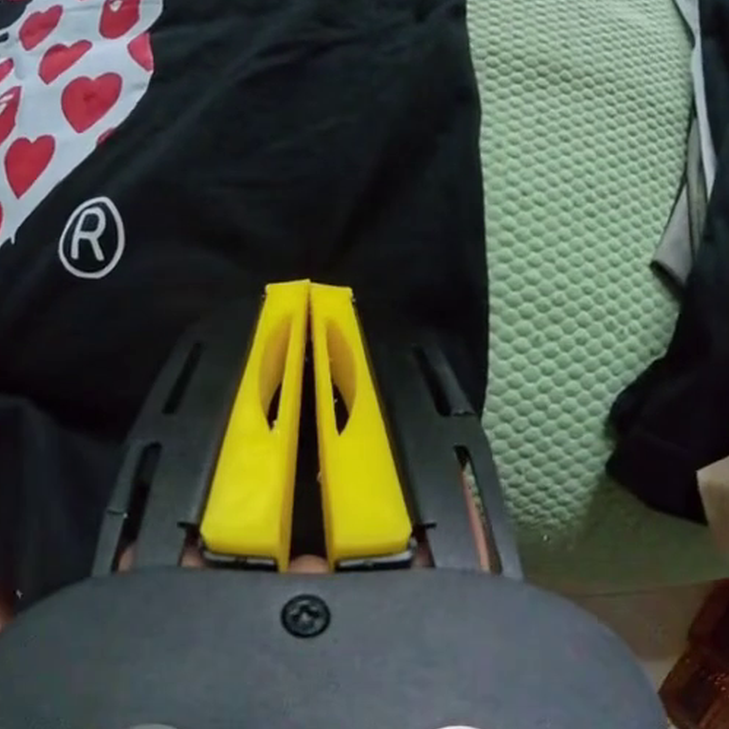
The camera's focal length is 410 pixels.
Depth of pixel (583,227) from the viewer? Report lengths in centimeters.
16.3 cm
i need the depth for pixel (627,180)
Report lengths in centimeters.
16.4 cm
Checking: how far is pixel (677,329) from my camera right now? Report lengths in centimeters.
13.7 cm
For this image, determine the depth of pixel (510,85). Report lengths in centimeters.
16.4 cm
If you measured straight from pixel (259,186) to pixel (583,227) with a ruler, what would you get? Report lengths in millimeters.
147 mm
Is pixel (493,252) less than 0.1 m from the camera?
no
